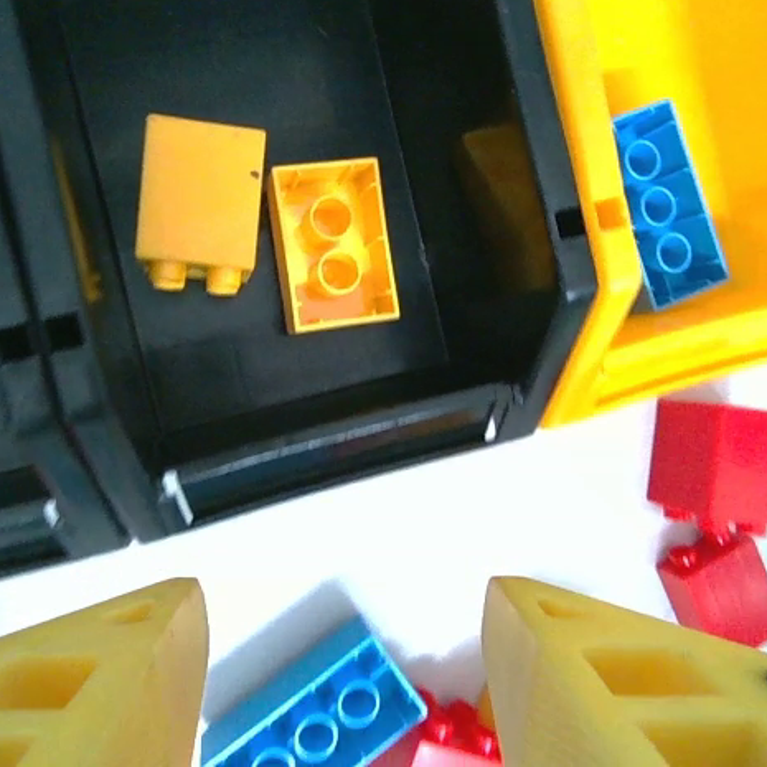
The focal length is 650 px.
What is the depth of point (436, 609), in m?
0.224
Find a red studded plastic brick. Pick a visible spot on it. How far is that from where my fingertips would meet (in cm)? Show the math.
Where the fingertips would meet: pixel (344, 611), depth: about 9.4 cm
Red studded plastic brick: pixel (723, 461), depth: about 21.0 cm
Forward = object depth - fingertip depth = 21.0 - 9.4 = 11.6 cm
Right of the fingertips: about 12.5 cm
Down from the fingertips: about -0.5 cm
Distance = sqrt(forward^2 + right^2 + down^2) = sqrt(11.6^2 + 12.5^2 + (-0.5)^2) = 17.1 cm
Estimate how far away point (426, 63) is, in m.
0.185
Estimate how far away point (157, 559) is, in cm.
20.7
